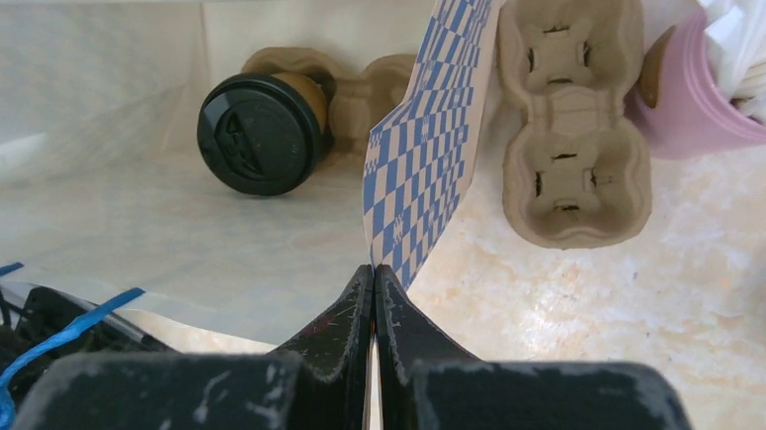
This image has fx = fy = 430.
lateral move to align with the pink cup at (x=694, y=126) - right 8.2 inches
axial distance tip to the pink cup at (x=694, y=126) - 5.6 inches
